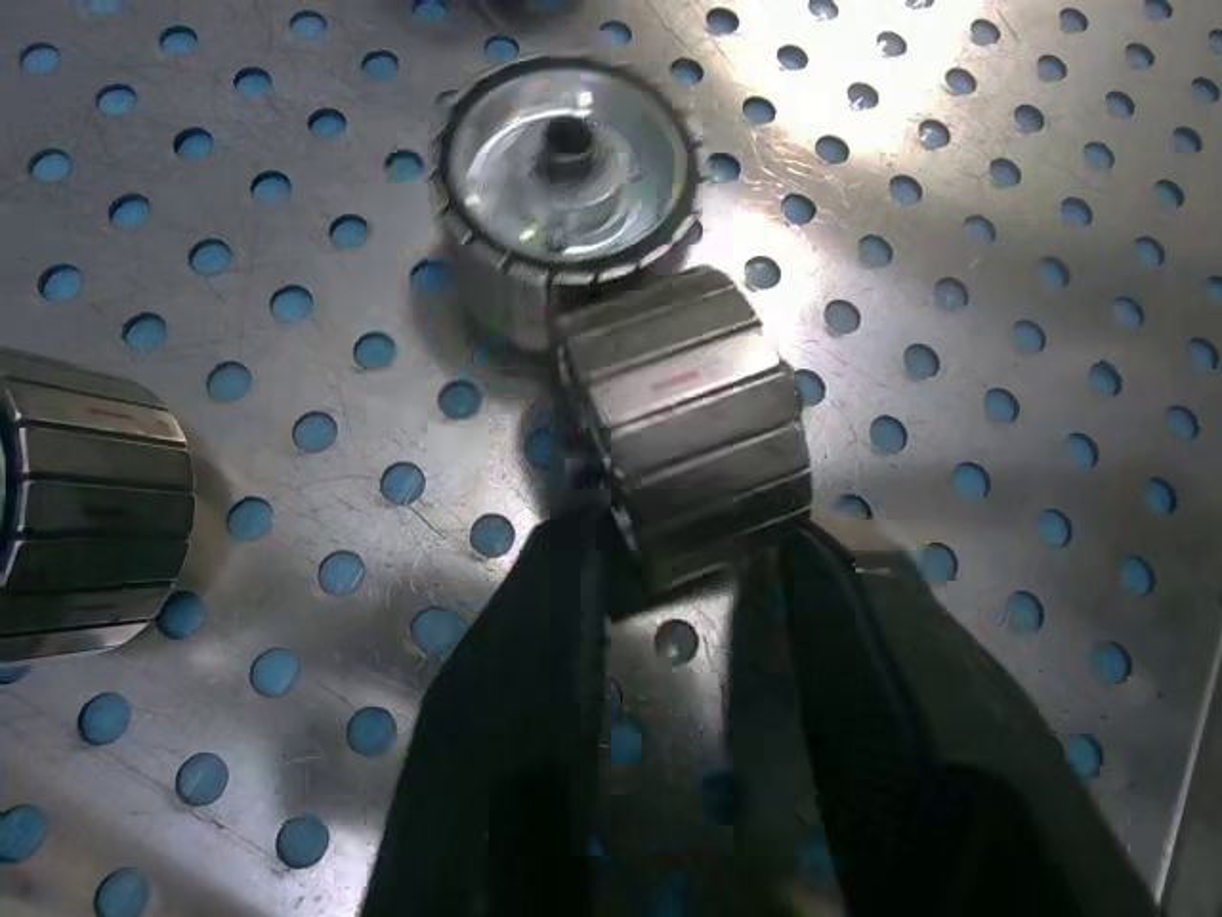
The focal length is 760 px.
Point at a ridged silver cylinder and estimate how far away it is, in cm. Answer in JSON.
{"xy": [100, 478], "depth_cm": 7.8}
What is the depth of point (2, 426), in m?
0.071
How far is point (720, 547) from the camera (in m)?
0.087
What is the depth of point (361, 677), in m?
0.096
